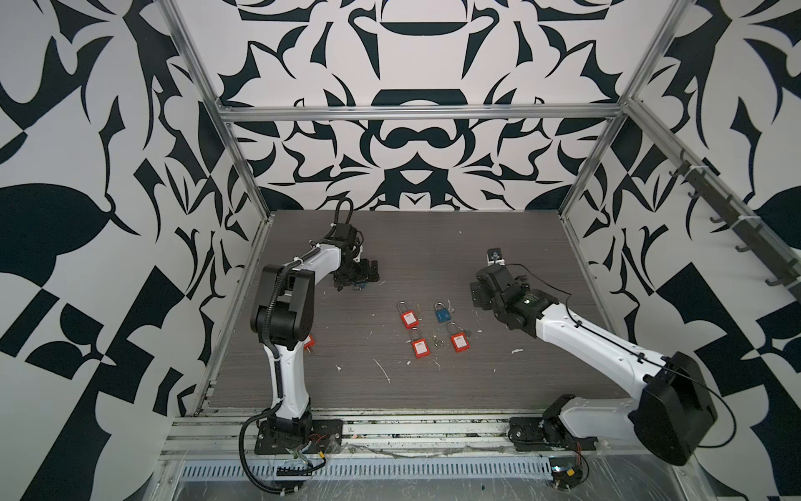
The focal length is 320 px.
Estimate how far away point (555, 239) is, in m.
1.23
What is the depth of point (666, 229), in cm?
80.7
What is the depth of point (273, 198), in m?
1.23
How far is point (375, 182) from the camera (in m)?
1.18
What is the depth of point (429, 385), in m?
0.84
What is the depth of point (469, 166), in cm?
113.1
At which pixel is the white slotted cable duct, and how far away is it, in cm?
(493, 466), 71.8 cm
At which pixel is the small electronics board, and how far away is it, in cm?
(563, 469), 72.2 cm
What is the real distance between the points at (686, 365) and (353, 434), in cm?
67.0
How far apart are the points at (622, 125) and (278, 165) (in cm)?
113.5
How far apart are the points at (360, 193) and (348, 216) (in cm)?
29.2
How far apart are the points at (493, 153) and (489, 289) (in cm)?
62.7
